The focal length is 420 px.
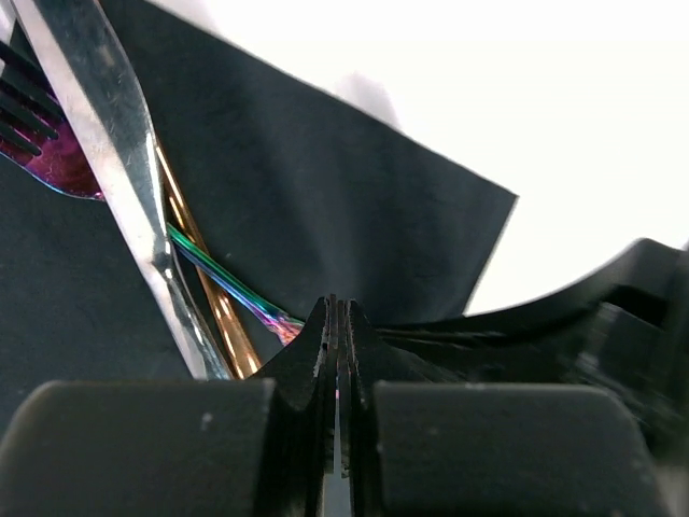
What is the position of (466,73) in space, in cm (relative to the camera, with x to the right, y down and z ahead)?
(5.0, -7.7, 17.3)

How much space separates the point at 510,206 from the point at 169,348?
16.4cm

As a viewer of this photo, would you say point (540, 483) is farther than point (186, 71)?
No

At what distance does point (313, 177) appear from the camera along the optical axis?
161mm

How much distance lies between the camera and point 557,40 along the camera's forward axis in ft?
0.607

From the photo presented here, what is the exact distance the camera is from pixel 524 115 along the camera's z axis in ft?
0.624

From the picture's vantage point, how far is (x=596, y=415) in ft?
0.108

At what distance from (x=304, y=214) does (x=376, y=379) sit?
94 mm

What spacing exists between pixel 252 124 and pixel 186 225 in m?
0.042

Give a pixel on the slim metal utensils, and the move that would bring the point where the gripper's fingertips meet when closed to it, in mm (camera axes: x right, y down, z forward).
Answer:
(113, 141), offset (-68, -55, -20)

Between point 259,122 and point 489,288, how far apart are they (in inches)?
5.44

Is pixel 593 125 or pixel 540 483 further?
pixel 593 125

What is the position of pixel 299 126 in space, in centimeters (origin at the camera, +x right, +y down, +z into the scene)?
(-1.7, -4.9, 15.3)

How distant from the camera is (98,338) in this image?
0.489ft

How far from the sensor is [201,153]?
14.3cm

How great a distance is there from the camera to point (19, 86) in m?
0.119

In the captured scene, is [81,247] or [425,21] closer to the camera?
[81,247]

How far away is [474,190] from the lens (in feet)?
0.628
